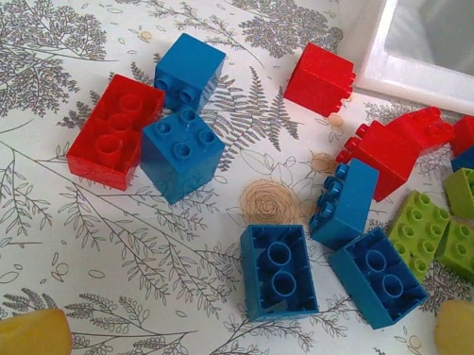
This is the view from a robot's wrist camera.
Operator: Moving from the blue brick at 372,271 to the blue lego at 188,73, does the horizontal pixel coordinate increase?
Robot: no
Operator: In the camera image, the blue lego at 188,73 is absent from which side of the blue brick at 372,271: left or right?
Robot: right
